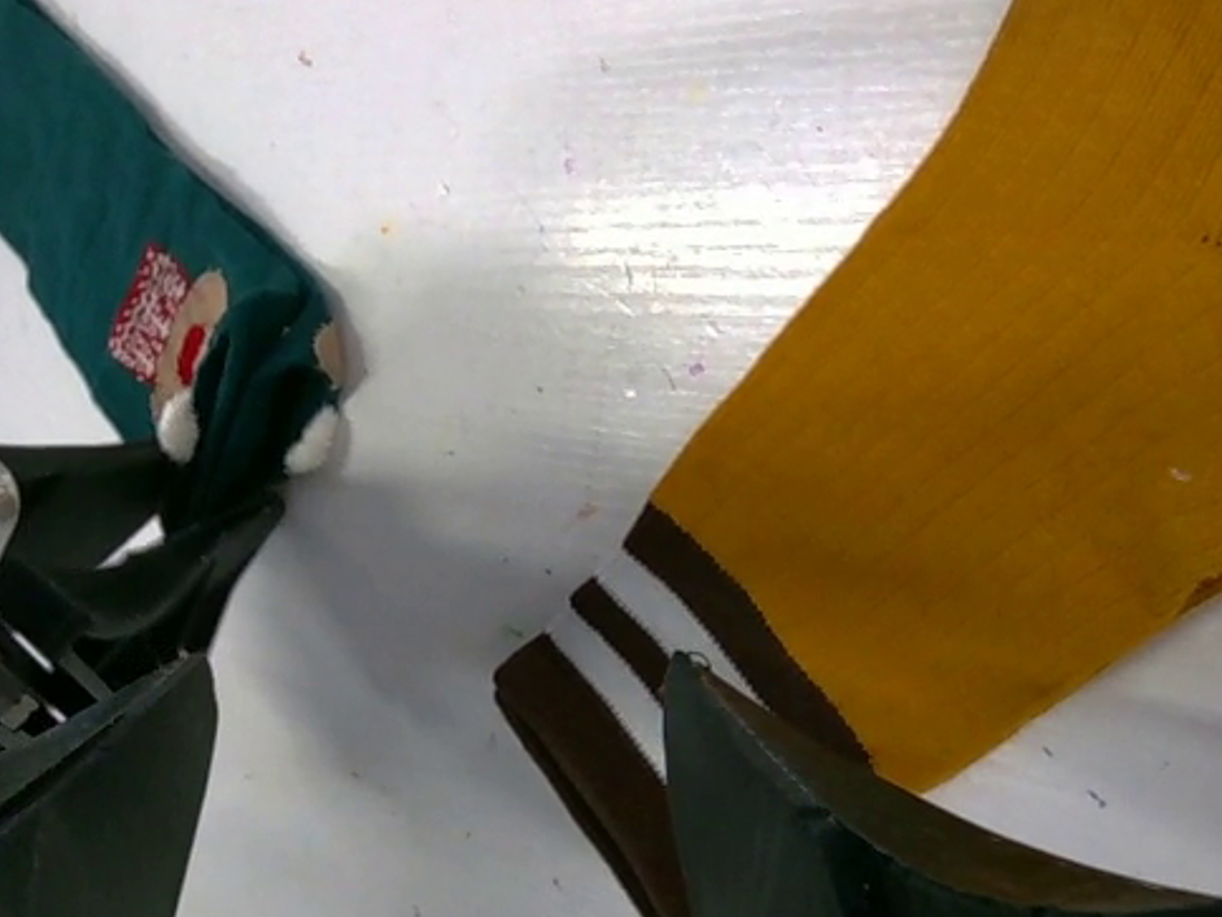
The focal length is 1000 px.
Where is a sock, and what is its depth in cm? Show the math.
Location: (980, 471)
Endpoints: (792, 323), (1177, 613)
Size in pixels = √((1177 − 792)² + (613 − 323)²) = 482 px
True size ≈ 7.8 cm
Depth = focal length × true size ÷ size in pixels = 1000 × 7.8 ÷ 482 = 16.2 cm
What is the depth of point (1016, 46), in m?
0.152
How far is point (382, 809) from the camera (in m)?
0.289
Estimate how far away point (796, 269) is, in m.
0.186
